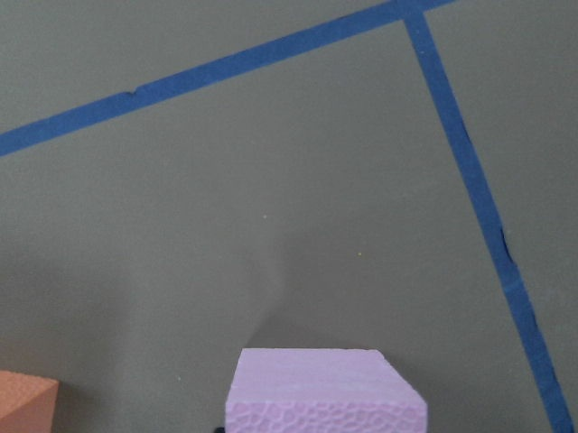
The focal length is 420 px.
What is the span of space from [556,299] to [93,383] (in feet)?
0.69

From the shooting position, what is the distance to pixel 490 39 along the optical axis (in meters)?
0.19

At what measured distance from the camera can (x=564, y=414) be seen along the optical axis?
186 millimetres

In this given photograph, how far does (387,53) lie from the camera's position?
0.19 metres

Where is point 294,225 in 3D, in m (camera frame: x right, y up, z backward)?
(0.003, -0.003, -0.188)

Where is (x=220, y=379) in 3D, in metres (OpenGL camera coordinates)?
(-0.030, -0.071, -0.186)

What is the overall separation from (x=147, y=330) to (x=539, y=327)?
0.17 meters

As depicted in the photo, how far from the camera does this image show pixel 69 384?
185 mm

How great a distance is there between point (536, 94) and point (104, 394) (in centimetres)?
23.8

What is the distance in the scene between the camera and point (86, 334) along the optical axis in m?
0.19

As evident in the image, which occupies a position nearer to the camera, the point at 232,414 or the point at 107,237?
the point at 232,414

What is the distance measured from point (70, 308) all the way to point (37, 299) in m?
0.02

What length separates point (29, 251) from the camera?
18.7 cm

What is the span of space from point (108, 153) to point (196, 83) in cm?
5.1

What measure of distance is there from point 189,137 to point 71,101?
0.06 metres

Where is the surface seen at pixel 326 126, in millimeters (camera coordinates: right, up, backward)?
(17, 42, -190)

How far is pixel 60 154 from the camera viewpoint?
188 mm

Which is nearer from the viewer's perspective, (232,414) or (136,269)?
(232,414)

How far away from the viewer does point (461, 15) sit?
0.19m

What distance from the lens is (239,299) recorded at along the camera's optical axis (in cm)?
18.7
